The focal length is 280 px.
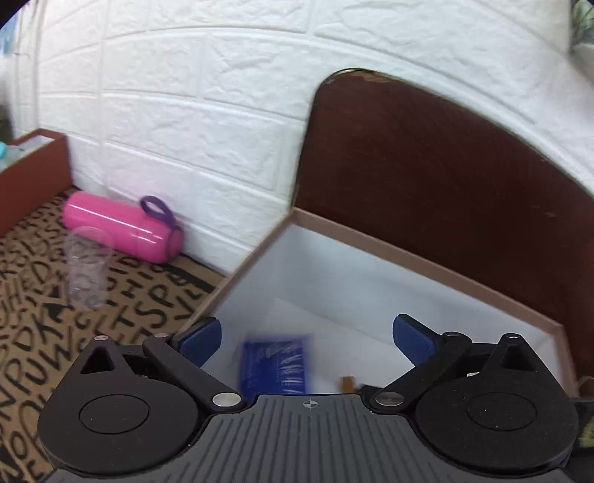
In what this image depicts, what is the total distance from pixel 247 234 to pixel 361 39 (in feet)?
0.756

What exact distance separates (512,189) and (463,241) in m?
0.062

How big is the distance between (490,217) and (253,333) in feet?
0.790

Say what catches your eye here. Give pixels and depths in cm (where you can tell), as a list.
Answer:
- purple strap (165, 215): 30.3 cm
- brown box (33, 178)
- letter-patterned cloth (37, 334)
- blurred blue packet (277, 366): 22.5 cm
- clear plastic cup (87, 268)

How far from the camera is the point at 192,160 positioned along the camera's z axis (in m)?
0.276

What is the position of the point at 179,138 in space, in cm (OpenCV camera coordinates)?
(-14.3, -12.5, 26.6)

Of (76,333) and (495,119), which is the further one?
(76,333)

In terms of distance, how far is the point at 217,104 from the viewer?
0.231 m

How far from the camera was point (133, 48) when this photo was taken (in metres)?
0.212

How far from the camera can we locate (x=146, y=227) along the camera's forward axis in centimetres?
29.5

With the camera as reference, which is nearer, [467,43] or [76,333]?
[467,43]

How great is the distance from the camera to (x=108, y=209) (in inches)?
11.68

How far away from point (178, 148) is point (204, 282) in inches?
6.33

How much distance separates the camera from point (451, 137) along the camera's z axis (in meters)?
0.170

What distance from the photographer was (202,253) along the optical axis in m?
0.352

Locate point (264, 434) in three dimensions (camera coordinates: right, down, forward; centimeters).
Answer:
(-0.9, 3.8, 4.8)

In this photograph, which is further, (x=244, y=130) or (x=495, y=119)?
(x=244, y=130)

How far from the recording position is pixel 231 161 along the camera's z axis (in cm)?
26.2
